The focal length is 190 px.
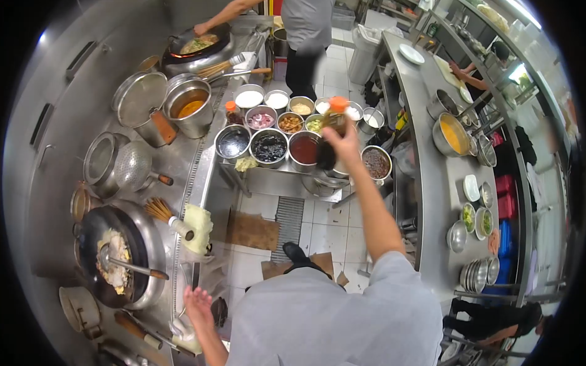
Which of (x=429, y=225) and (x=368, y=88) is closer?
(x=429, y=225)

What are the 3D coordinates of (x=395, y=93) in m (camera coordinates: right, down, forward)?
(0.868, -0.762, 1.310)

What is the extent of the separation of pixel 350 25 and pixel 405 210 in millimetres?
3708

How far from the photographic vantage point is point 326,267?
145.9 cm

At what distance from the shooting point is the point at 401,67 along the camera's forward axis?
3.438 ft

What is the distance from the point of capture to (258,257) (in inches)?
56.19

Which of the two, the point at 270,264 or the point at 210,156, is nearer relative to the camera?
the point at 210,156

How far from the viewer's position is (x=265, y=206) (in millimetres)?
1583

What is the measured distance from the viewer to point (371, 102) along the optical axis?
1.712 metres

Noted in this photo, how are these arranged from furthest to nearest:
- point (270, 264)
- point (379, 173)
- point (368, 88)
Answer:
point (368, 88)
point (270, 264)
point (379, 173)

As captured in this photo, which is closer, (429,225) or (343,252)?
(429,225)

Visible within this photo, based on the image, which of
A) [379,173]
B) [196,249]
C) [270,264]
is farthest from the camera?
[270,264]

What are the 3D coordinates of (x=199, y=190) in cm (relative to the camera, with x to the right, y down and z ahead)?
(-39.0, 3.0, 72.7)

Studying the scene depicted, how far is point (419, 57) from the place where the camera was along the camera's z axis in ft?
3.421

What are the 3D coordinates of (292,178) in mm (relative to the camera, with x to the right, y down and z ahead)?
(-7, -30, 1409)

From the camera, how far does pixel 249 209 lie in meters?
1.543

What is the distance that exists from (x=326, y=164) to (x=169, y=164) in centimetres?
77.2

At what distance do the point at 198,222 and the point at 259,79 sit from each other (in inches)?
52.75

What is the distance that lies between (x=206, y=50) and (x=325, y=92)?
1.492m

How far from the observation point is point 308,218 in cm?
157.4

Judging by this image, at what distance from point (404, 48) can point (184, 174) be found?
69.91 inches

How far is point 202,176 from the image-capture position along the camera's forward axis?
750 millimetres

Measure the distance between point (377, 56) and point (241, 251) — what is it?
2311 mm
